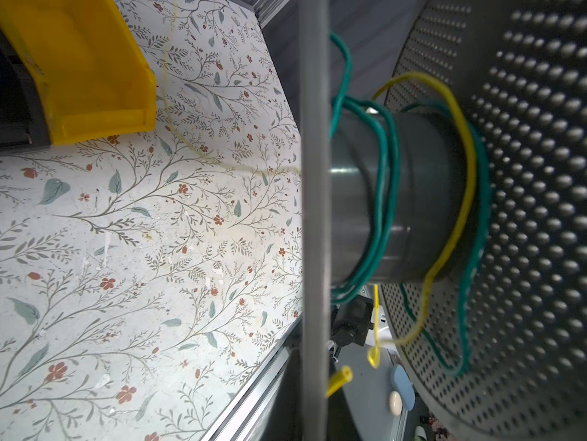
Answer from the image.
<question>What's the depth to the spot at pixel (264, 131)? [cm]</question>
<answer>About 60.5 cm.</answer>
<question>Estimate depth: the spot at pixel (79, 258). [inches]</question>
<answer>It's roughly 11.9 in from the lens.</answer>
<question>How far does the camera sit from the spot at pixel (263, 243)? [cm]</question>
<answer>The camera is 51.9 cm from the spot at pixel (263, 243).</answer>
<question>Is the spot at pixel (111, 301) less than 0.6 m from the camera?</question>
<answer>yes</answer>
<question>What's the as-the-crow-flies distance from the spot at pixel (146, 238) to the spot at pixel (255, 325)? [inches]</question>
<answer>About 9.1 in apart.</answer>
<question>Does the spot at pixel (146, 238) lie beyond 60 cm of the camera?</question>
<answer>no</answer>
